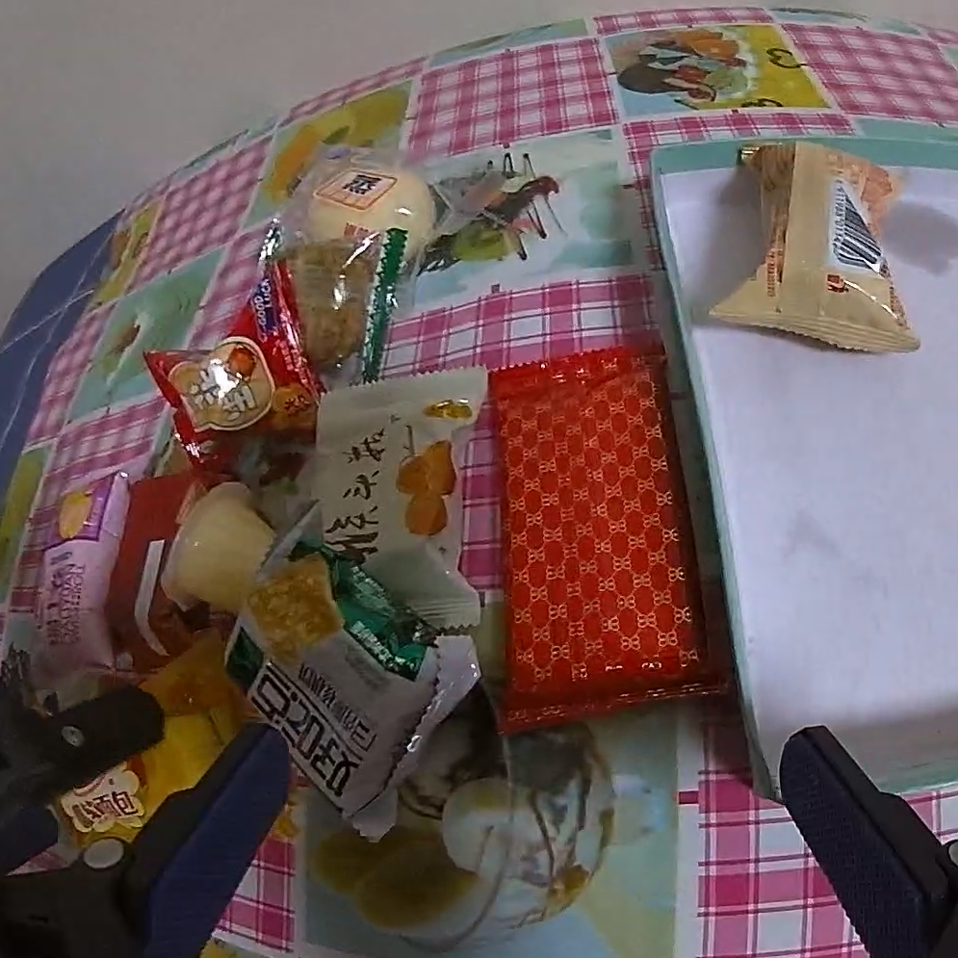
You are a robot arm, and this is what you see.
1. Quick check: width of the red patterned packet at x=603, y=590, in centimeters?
5.3 centimeters
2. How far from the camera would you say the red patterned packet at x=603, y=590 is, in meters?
0.155 meters
